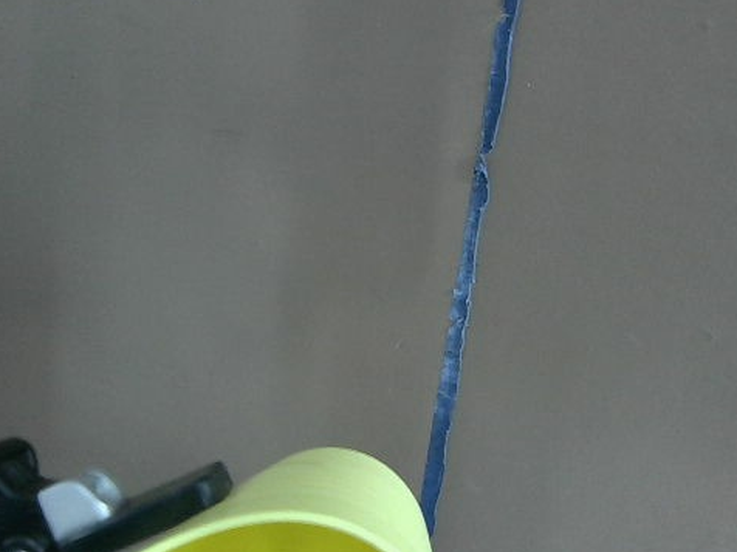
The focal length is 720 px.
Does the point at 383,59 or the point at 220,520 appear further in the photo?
the point at 383,59

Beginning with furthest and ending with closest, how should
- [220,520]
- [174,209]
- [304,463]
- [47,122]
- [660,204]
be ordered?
[47,122], [174,209], [660,204], [304,463], [220,520]

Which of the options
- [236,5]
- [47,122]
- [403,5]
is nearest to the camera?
[403,5]

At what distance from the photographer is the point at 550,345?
32.7 cm

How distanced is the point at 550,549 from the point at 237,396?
18.3 cm

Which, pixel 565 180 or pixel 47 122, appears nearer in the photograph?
pixel 565 180

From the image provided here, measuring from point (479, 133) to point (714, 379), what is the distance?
0.481 feet

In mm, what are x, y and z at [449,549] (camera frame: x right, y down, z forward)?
(41, 139, 367)

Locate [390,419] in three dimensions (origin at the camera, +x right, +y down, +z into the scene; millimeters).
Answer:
(12, 73, 368)

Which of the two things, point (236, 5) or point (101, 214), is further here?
point (101, 214)

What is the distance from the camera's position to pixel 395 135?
0.339 meters

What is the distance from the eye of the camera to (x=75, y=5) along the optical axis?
40.4 centimetres

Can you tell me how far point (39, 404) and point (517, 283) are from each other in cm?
32.6

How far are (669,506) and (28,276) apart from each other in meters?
0.388

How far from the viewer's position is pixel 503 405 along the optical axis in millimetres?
341

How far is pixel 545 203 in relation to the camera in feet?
1.035

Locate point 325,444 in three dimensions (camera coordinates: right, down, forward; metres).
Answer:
(-0.023, 0.090, 0.389)

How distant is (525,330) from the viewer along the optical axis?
330mm

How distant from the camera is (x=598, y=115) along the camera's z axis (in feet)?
0.983

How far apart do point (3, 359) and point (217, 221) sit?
199mm

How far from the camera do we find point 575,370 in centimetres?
32.4

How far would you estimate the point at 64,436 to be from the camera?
468mm

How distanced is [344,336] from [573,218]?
131mm
